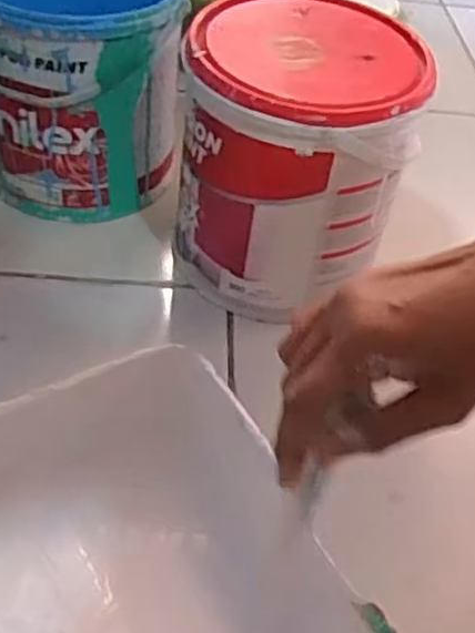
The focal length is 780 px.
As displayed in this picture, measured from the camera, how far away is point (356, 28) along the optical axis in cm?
57.4

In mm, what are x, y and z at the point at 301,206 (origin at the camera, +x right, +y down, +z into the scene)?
(44, -76, 536)

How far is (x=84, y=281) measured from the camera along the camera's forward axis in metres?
0.635

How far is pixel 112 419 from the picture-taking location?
1.541ft

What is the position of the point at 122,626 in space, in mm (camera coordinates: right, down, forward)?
(-61, 164, 426)

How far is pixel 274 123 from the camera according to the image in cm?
49.1

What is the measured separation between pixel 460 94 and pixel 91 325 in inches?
21.95

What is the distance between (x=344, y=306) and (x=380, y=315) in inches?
0.70

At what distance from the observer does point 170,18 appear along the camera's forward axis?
1.904ft

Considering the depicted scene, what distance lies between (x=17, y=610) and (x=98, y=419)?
0.360 feet

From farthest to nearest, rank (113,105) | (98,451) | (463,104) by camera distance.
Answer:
(463,104)
(113,105)
(98,451)

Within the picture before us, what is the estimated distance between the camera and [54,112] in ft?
1.968

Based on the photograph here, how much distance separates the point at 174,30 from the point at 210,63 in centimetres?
10.5

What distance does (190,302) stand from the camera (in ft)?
2.068

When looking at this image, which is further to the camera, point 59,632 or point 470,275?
point 59,632

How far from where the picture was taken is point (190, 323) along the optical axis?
2.006 ft

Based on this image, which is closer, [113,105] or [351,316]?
[351,316]

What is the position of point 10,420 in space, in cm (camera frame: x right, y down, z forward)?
(-13.1, 6.0, 45.3)

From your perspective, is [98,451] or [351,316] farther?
[98,451]

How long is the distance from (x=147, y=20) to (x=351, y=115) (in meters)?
0.182

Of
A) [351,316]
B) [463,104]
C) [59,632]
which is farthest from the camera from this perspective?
[463,104]

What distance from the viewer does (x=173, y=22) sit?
0.586 meters

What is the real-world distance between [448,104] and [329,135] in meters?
0.461
